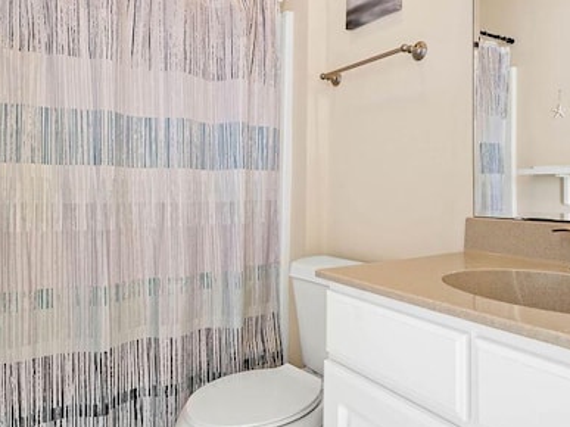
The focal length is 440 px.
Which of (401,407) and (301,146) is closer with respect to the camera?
(401,407)

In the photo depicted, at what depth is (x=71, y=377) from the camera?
141cm

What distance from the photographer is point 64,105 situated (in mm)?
1391

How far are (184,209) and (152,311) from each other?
1.19 feet

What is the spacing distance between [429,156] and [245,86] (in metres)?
0.75

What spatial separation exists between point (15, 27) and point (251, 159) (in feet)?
2.67

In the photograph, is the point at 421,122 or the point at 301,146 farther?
the point at 301,146

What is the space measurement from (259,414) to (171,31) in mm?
1262

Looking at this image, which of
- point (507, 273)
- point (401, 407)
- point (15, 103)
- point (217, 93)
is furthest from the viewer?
point (217, 93)

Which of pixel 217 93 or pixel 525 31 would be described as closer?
pixel 525 31

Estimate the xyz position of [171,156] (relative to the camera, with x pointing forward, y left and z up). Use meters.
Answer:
(1.55, 0.38, 0.20)

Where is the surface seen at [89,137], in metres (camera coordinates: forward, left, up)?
(1.43, 0.61, 0.24)

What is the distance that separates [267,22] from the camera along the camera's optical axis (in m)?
1.71

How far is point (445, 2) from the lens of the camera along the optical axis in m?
1.30

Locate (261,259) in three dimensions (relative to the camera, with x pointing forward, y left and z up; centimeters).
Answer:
(173, 9, -18)

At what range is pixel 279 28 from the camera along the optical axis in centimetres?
179

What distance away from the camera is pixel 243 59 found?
1.66m

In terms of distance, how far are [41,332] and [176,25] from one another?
1074mm

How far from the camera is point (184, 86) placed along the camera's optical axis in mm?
1568

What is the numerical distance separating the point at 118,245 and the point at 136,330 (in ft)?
0.96

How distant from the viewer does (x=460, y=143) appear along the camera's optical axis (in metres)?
1.26

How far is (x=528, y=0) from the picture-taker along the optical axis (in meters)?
1.10

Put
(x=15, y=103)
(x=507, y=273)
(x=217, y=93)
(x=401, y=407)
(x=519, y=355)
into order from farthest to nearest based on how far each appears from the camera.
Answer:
1. (x=217, y=93)
2. (x=15, y=103)
3. (x=507, y=273)
4. (x=401, y=407)
5. (x=519, y=355)
